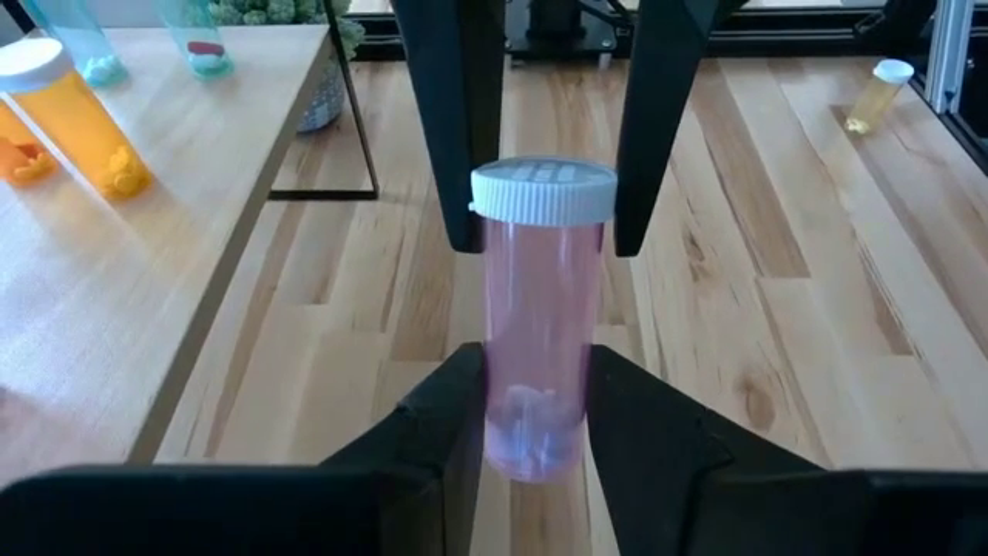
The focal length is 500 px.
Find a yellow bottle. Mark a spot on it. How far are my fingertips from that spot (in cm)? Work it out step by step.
Where the fingertips would meet: at (543, 369), depth: about 11.0 cm
Yellow bottle: at (47, 87), depth: about 18.1 cm
Forward = object depth - fingertip depth = 18.1 - 11.0 = 7.1 cm
Right of the fingertips: about -17.5 cm
Down from the fingertips: about -9.0 cm
Total distance = sqrt(forward^2 + right^2 + down^2) = sqrt(7.1^2 + (-17.5)^2 + (-9.0)^2) = 20.9 cm
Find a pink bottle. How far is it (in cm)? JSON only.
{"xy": [544, 198], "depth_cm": 8.2}
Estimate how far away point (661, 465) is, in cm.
6.9
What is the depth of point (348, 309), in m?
0.360
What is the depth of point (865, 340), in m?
0.331
